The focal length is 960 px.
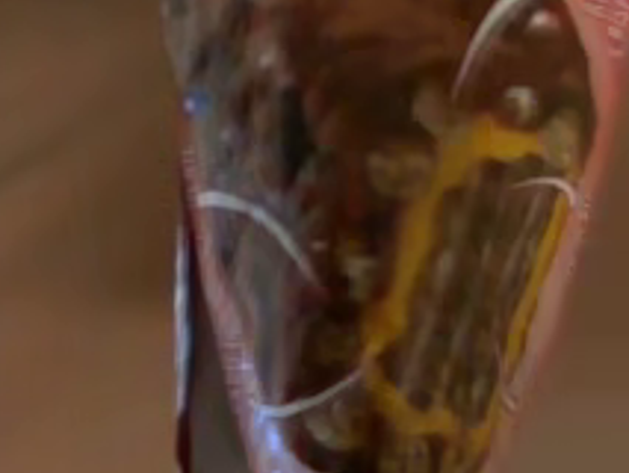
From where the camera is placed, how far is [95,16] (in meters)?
0.273

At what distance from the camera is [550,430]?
0.260m

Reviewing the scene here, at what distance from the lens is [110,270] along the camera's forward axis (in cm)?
26.8

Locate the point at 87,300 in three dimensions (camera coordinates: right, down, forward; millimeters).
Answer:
(-63, 18, 268)

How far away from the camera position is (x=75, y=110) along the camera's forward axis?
0.271 m

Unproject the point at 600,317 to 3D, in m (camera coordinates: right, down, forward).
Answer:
(0.079, 0.023, 0.261)

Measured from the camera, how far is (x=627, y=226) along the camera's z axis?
0.262 m

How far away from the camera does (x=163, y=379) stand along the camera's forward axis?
26.5 centimetres

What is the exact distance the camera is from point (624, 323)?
0.261m

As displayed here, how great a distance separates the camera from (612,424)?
0.850ft

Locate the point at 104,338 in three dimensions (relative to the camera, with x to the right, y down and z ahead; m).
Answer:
(-0.058, 0.029, 0.267)

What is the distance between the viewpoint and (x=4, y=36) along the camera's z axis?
274 millimetres
